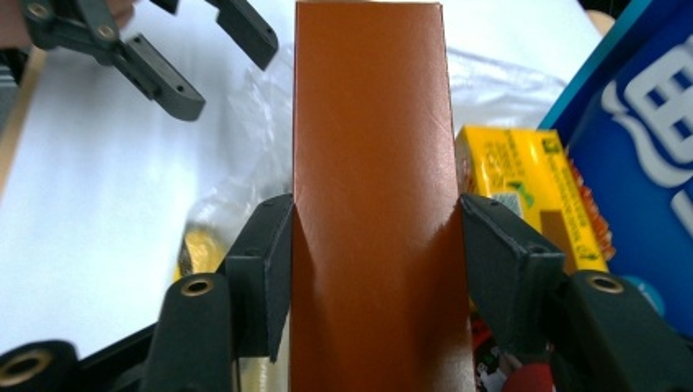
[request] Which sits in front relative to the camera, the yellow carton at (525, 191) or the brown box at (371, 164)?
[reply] The brown box.
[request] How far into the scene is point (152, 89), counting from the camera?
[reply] I'd estimate 16.9 centimeters.
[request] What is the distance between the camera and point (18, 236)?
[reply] About 20.8 centimeters.
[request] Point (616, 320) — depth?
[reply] It's about 5.5 centimeters away.
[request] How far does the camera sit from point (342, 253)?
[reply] That's 9.2 centimeters.
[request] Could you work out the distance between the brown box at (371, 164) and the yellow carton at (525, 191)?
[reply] About 6.5 centimeters, straight-line.
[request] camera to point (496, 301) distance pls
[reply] 7.8 centimeters.
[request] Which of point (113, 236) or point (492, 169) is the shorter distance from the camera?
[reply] Point (492, 169), I think.
